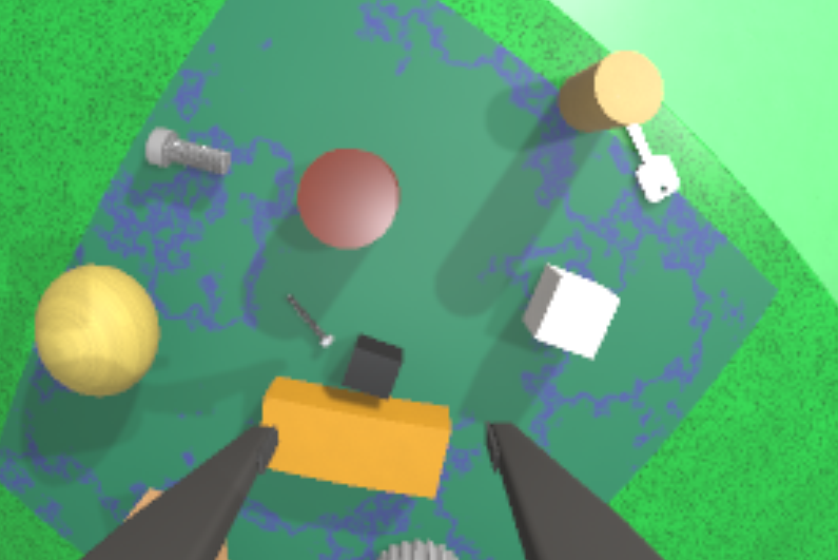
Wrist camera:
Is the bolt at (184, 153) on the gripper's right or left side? Left.
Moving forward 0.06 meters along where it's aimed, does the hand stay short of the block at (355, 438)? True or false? True.
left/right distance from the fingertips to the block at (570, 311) 0.081 meters to the right.
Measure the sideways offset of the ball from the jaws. 0.132 meters to the left.
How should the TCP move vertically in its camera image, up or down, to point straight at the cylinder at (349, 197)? Up.
